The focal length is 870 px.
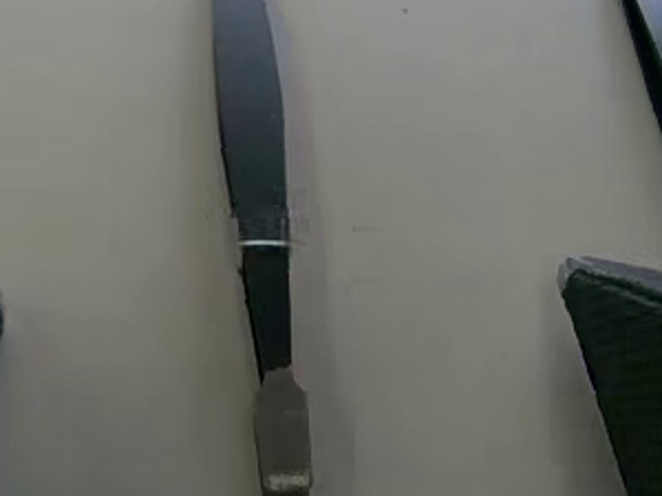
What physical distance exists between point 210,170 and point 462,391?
1.70 inches

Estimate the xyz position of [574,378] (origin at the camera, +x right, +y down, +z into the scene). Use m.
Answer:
(0.029, 0.016, 0.111)

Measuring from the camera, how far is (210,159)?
119 mm

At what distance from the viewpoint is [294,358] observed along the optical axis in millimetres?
106

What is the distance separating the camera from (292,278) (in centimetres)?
11.1

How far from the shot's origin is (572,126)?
0.13 meters

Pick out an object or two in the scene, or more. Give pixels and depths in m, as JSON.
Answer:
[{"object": "tweezers", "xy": [250, 184], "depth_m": 0.111}]

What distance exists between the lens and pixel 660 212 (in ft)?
0.42

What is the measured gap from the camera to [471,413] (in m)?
0.11

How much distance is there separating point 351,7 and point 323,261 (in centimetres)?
4.7

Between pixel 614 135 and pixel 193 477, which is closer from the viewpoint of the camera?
pixel 193 477

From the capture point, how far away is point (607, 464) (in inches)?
4.13

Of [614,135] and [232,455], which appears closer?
[232,455]

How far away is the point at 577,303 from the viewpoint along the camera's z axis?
0.341 ft

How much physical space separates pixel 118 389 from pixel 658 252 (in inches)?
2.91

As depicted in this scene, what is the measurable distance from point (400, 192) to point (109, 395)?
4.8cm

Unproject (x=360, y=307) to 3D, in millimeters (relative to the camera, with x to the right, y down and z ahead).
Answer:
(3, 7, 111)
